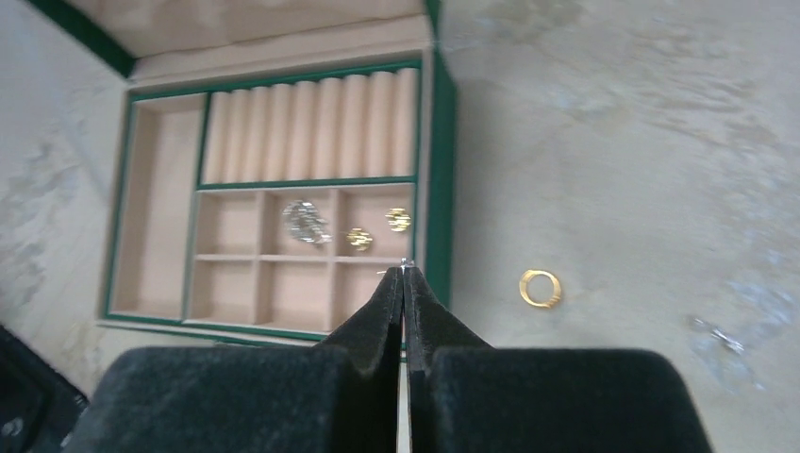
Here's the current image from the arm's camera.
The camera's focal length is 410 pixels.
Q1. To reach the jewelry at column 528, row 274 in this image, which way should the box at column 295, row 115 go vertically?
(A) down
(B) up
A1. (A) down

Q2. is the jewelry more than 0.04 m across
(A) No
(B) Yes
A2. (A) No

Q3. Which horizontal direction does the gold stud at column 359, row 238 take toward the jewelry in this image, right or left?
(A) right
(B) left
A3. (A) right

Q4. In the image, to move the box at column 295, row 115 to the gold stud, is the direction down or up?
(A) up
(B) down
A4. (B) down

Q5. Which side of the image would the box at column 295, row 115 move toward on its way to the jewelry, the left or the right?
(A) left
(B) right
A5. (B) right

